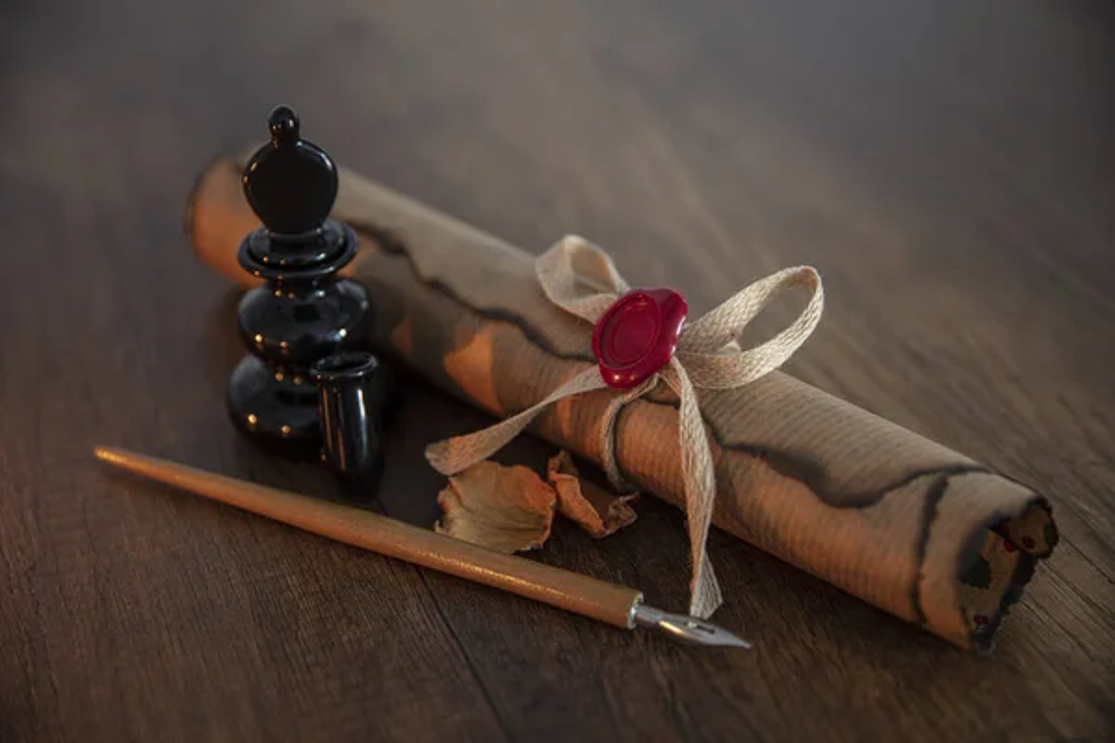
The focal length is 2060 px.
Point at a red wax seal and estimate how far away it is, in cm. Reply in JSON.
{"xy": [638, 335], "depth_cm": 53.2}
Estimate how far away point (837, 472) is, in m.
0.51
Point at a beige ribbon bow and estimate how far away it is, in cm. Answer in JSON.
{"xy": [686, 374], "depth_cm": 52.9}
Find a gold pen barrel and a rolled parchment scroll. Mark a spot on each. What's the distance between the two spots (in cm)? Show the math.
Gold pen barrel: pixel (396, 541), depth ≈ 52.8 cm
Rolled parchment scroll: pixel (759, 433), depth ≈ 52.1 cm
Offset across the image ≈ 9.6 cm
Depth offset = 52.8 − 52.1 = 0.7 cm
Distance = √(offset across the image² + depth offset²) = √(9.6² + 0.7²) = 9.6 cm
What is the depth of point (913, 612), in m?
0.50
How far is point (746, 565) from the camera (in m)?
0.53
